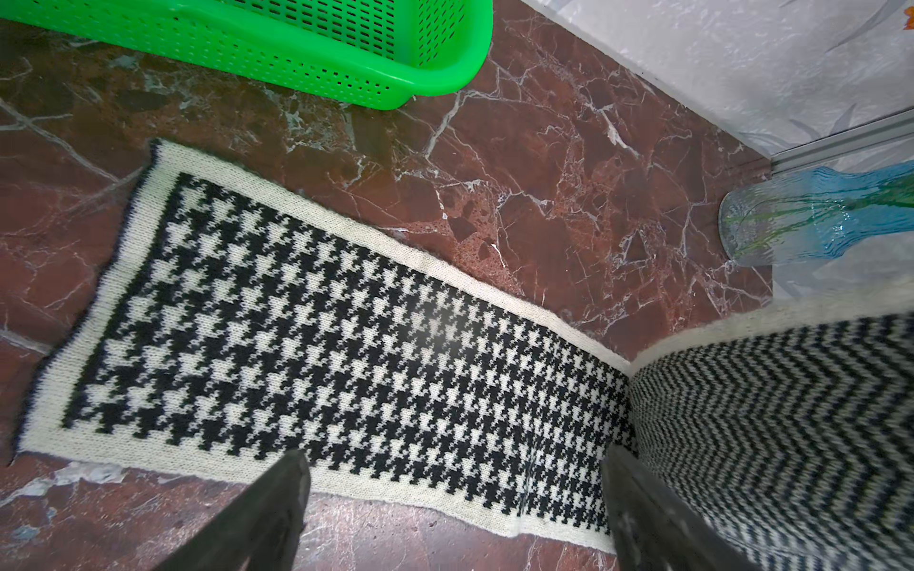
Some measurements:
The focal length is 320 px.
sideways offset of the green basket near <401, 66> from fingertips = left by 1.3 in
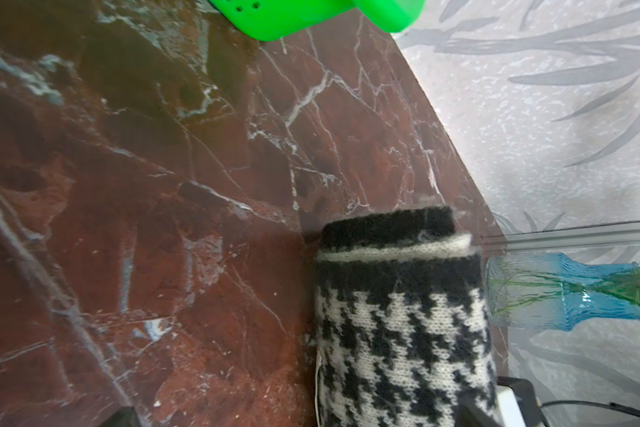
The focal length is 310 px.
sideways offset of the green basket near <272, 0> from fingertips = left by 0.5 in
